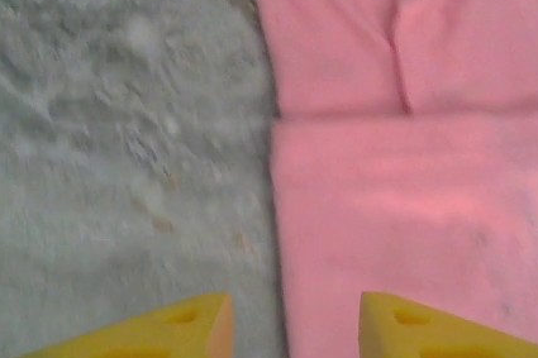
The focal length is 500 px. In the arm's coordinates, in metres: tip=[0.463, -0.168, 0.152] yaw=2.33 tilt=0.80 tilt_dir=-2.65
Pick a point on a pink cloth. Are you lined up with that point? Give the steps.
Pink cloth: at (475, 167)
Spot straight below the gripper: (215, 308)
Offset right in the image ≈ 0.128 m
Offset up in the image ≈ 0.068 m
Image right, in the arm's axes = (cos(yaw), sin(yaw)) = (cos(2.33), sin(2.33)) = (-0.688, 0.725)
Image up, in the arm's axes = (-sin(yaw), cos(yaw)) = (-0.725, -0.688)
Move = offset right × image right + offset up × image up = 0.128 × (-0.688, 0.725) + 0.068 × (-0.725, -0.688) = (-0.137, 0.046) m
New position = tip + move = (0.463, -0.168) + (-0.137, 0.046) = (0.326, -0.122) m
Length of the move = √((-0.137)² + 0.046²) = 0.145 m
Lined up (within 0.02 m)? 0.145 ≥ 0.02, so no
